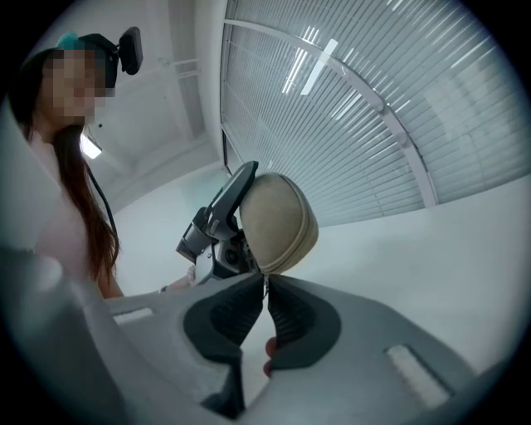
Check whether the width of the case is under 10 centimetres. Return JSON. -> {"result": true}
